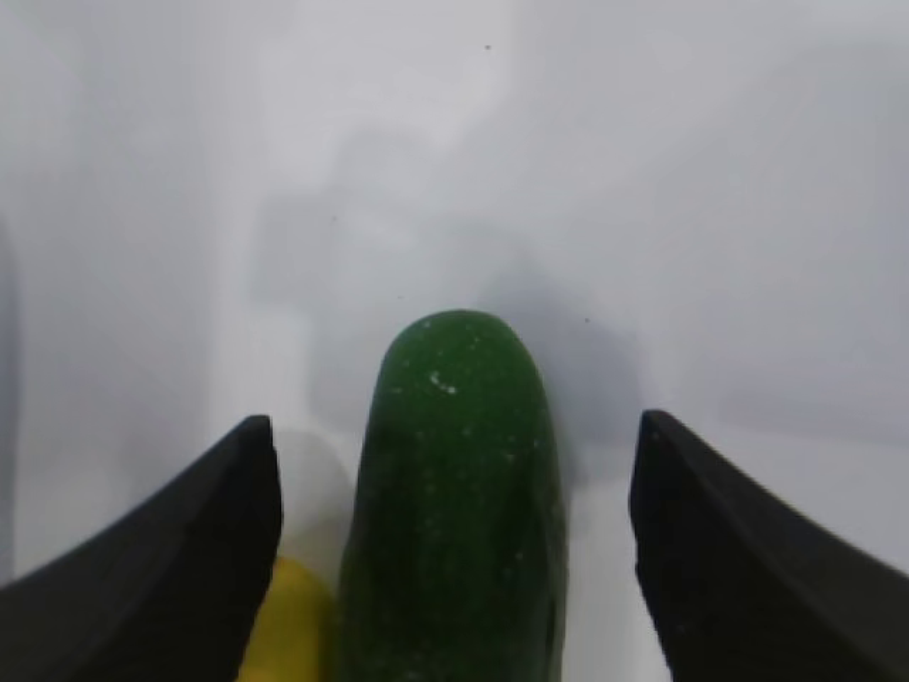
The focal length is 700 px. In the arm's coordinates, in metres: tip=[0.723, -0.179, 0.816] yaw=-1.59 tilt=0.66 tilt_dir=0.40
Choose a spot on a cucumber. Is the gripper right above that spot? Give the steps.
Cucumber: pixel (455, 498)
Going straight down, the gripper lands at: (451, 461)
Offset right in the image ≈ 0.001 m
Offset up in the image ≈ -0.006 m
Image right, in the arm's axes = (cos(yaw), sin(yaw)) = (cos(-1.59), sin(-1.59)) = (-0.019, -1.000)
Image up, in the arm's axes = (-sin(yaw), cos(yaw)) = (1.000, -0.019)
Move = offset right × image right + offset up × image up = 0.001 × (-0.019, -1.000) + (-0.006) × (1.000, -0.019) = (-0.006, -0.001) m
Target = tip + move = (0.723, -0.179) + (-0.006, -0.001) = (0.717, -0.180) m
Distance to move = √((-0.006)² + (-0.001)²) = 0.006 m
Lined up (within 0.02 m)? 0.006 < 0.02, so yes
